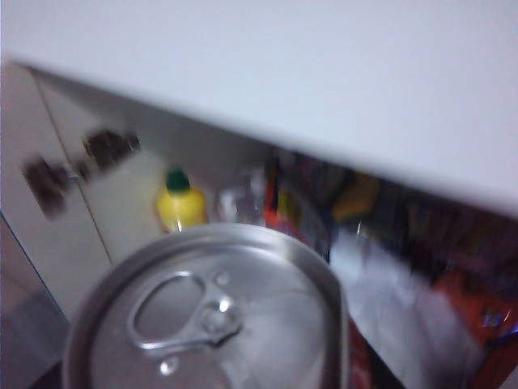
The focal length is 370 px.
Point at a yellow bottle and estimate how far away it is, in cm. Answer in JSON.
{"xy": [180, 203], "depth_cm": 47.6}
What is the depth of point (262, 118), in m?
0.174
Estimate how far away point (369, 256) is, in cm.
68.1
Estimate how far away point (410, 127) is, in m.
0.139
